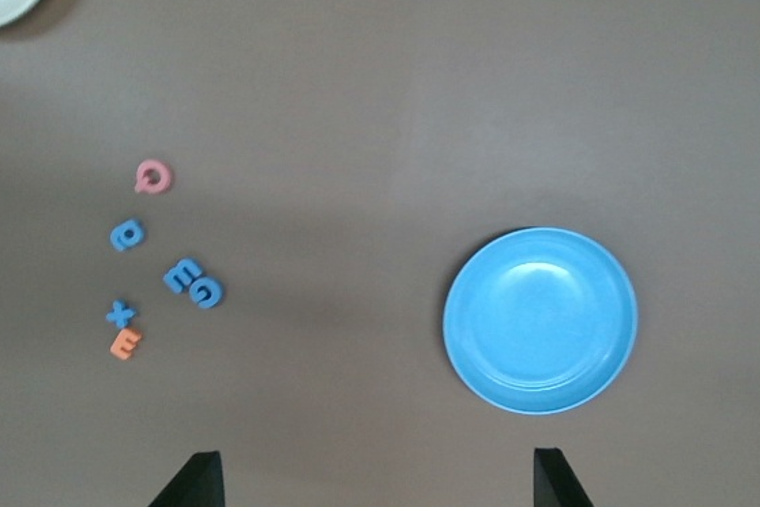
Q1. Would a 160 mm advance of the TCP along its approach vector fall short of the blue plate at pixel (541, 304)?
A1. yes

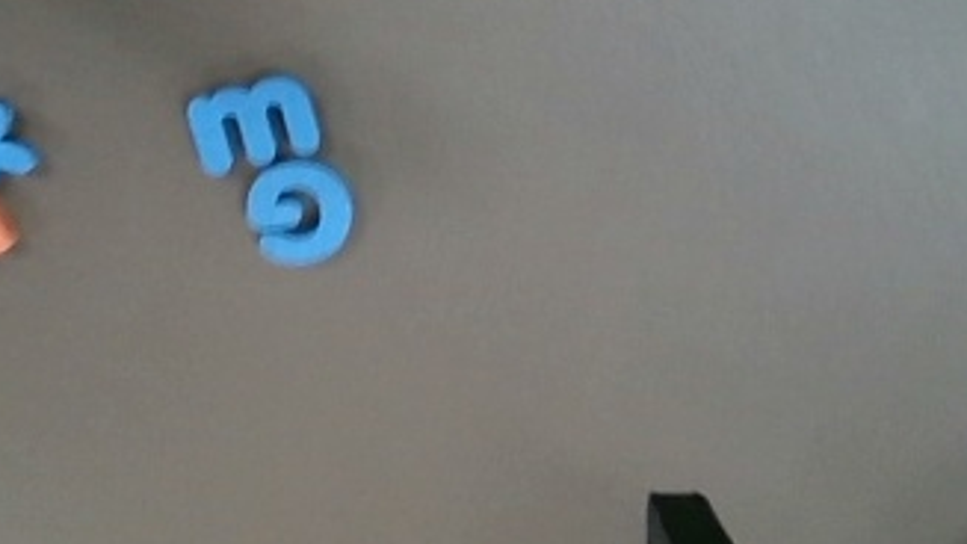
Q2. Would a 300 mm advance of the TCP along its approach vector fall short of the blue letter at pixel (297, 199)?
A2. no

